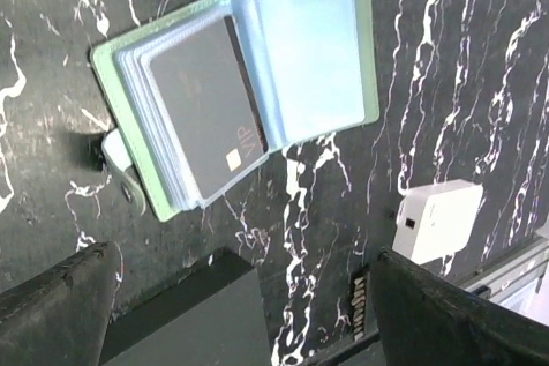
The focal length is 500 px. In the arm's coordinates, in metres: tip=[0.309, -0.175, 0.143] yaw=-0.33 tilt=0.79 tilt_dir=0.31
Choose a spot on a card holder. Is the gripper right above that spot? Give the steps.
Card holder: pixel (311, 52)
Spot straight below the gripper: (74, 143)
Gap right in the picture ≈ 0.131 m
Gap up in the picture ≈ 0.034 m
Picture right, in the arm's axes = (cos(yaw), sin(yaw)) = (cos(-0.33), sin(-0.33)) = (0.946, -0.324)
Picture up, in the arm's axes = (-sin(yaw), cos(yaw)) = (0.324, 0.946)
Move = gap right · picture right + gap up · picture up = 0.131 · (0.946, -0.324) + 0.034 · (0.324, 0.946) = (0.135, -0.010) m
Target = tip + move = (0.309, -0.175) + (0.135, -0.010) = (0.444, -0.185) m
Distance to move = √(0.135² + (-0.010)²) = 0.135 m
Lined up (within 0.02 m)? 0.135 ≥ 0.02, so no
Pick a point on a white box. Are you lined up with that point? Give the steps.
White box: pixel (441, 219)
Spot straight below the gripper: (74, 143)
Gap right in the picture ≈ 0.319 m
Gap up in the picture ≈ -0.136 m
Picture right, in the arm's axes = (cos(yaw), sin(yaw)) = (cos(-0.33), sin(-0.33)) = (0.946, -0.324)
Picture up, in the arm's axes = (-sin(yaw), cos(yaw)) = (0.324, 0.946)
Move = gap right · picture right + gap up · picture up = 0.319 · (0.946, -0.324) + (-0.136) · (0.324, 0.946) = (0.258, -0.232) m
Target = tip + move = (0.309, -0.175) + (0.258, -0.232) = (0.567, -0.407) m
Distance to move = √(0.258² + (-0.232)²) = 0.347 m
Lined up (within 0.02 m)? 0.347 ≥ 0.02, so no
